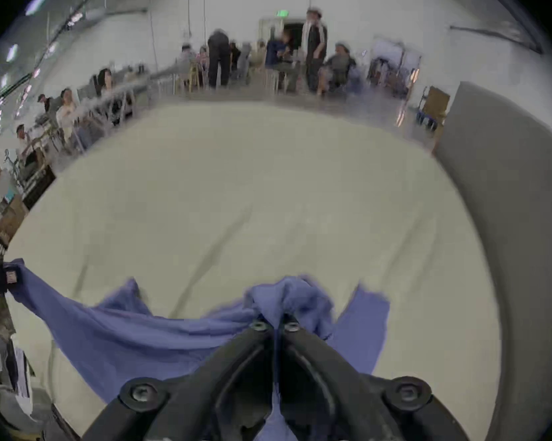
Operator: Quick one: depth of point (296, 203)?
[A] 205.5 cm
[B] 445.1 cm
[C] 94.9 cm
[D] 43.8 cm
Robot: [D] 43.8 cm
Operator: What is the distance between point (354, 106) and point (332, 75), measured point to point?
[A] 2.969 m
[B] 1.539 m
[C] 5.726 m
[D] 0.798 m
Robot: [D] 0.798 m
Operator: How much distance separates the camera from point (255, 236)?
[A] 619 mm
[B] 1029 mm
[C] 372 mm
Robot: [C] 372 mm
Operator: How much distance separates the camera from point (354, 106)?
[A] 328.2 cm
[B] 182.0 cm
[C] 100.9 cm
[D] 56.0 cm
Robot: [A] 328.2 cm
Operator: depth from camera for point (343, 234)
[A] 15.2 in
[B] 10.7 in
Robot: [A] 15.2 in
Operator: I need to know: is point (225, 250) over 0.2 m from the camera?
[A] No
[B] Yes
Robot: [B] Yes
